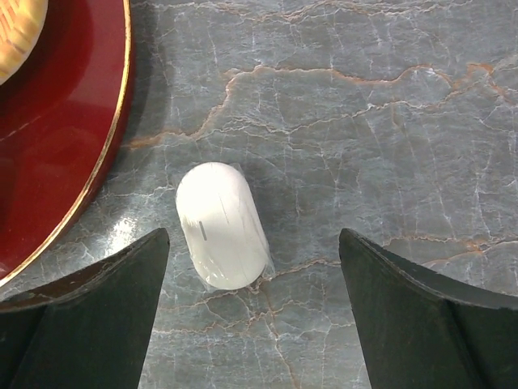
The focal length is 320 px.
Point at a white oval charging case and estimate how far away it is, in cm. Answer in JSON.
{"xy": [222, 227], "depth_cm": 16.1}
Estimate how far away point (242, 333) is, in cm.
17.9
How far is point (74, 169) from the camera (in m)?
0.18
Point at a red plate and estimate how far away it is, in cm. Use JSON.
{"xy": [65, 103], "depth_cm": 18.3}
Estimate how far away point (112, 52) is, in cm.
17.4
